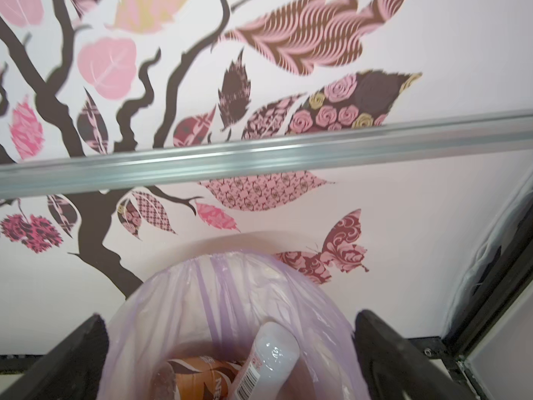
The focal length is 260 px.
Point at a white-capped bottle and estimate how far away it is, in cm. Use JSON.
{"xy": [269, 364], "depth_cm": 31.7}
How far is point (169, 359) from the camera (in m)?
0.351
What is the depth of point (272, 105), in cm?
28.4
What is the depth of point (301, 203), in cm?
36.8
